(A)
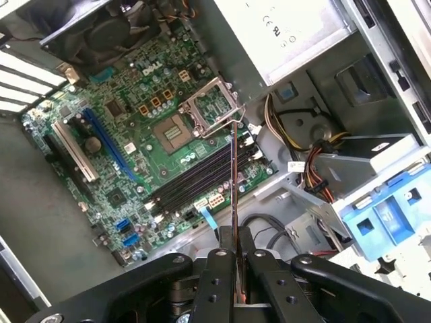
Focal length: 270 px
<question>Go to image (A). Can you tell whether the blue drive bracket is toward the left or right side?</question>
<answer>Right.</answer>
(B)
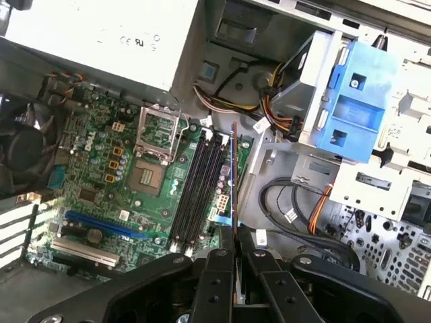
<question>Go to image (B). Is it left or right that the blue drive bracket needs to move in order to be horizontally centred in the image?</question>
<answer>Left.</answer>
